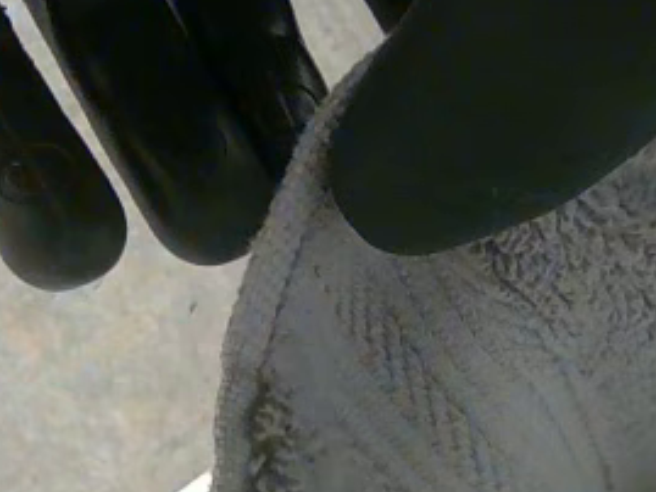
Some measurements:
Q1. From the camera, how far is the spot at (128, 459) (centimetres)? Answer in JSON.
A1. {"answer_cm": 65.9}

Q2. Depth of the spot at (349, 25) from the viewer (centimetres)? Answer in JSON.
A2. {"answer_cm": 68.3}

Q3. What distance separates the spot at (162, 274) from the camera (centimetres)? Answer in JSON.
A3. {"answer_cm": 65.9}

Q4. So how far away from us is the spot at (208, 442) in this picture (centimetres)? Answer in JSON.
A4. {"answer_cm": 67.3}

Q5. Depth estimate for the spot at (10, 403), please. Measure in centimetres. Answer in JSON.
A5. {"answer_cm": 63.8}

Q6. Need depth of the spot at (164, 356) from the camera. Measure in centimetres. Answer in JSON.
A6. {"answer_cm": 66.2}

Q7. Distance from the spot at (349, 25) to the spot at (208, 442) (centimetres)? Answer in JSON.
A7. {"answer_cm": 31.2}

